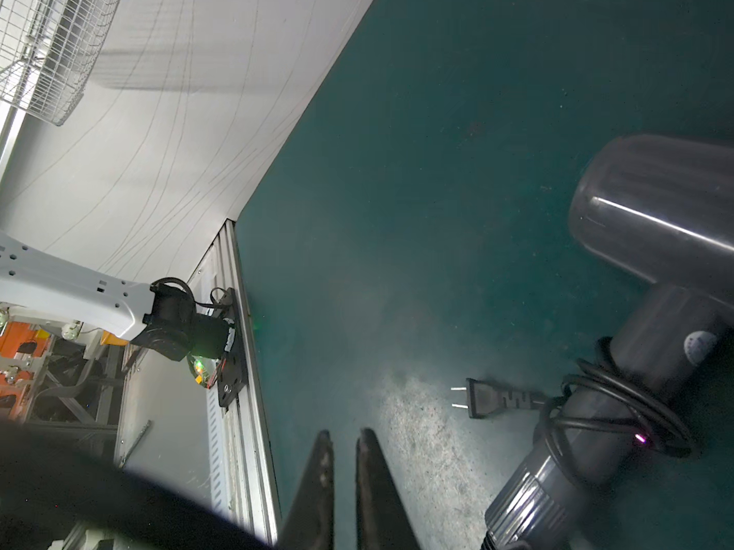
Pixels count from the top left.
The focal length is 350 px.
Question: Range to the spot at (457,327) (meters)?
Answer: 0.318

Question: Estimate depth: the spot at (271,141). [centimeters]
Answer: 71.8

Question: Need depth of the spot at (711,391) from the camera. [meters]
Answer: 0.205

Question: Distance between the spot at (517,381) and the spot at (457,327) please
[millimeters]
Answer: 63

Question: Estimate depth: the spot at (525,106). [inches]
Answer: 13.3

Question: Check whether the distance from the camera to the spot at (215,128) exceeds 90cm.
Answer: No.

